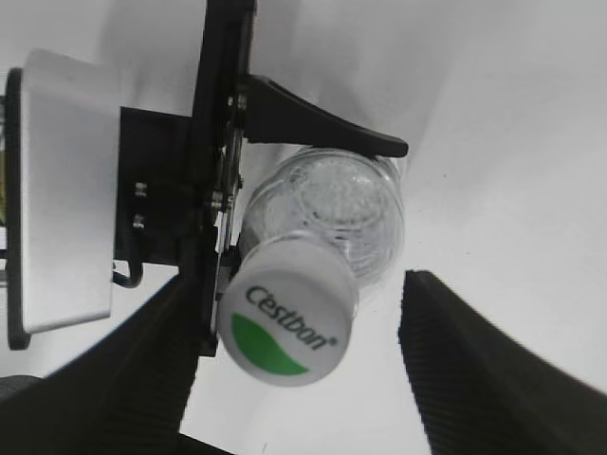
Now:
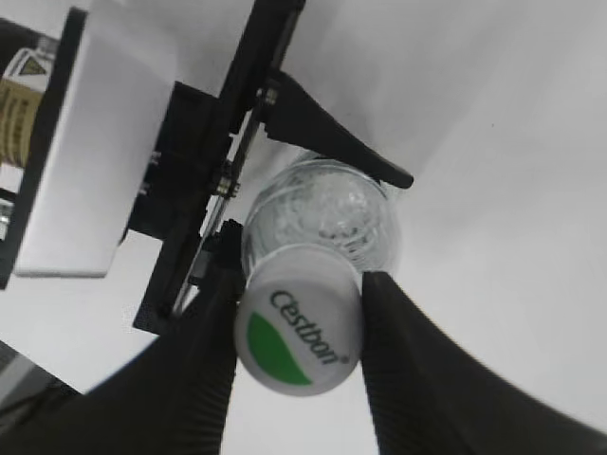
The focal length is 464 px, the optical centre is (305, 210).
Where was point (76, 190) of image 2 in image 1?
[56, 239]
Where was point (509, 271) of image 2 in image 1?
[542, 216]
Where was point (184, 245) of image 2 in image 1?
[198, 266]
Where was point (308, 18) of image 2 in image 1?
[274, 16]
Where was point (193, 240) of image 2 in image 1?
[207, 259]
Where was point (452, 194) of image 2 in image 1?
[462, 152]
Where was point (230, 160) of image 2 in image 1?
[220, 174]
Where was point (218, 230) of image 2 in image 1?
[233, 244]
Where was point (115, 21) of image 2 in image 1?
[48, 71]
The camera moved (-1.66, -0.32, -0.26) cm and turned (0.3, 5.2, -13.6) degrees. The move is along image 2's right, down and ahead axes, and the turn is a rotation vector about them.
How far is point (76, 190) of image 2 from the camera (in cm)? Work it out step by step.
In image 1: (56, 239)
Lens distortion: small
With the camera's turn undone = (56, 239) rotated by (-0.3, -5.2, 13.6) degrees = (-1, 175)
Shift in x = -1 - 76 = -77 px
Pixels from centre = -1 - 305 = -306 px
Depth = (focal length * move right - pixels from centre * move ahead) / shift = (464 * (-1.66) - (-306) * (-0.26)) / (-77) = (-770.24 - 79.56) / (-77) = -849.8 / (-77) = 11.0 cm
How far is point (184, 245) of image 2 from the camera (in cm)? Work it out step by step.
In image 1: (198, 266)
Lens distortion: small
With the camera's turn undone = (198, 266) rotated by (-0.3, -5.2, 13.6) degrees = (142, 237)
Shift in x = 142 - 184 = -42 px
Pixels from centre = 142 - 305 = -163 px
Depth = (focal length * move right - pixels from centre * move ahead) / shift = (464 * (-1.66) - (-163) * (-0.26)) / (-42) = (-770.24 - 42.38) / (-42) = -812.62 / (-42) = 19.3 cm
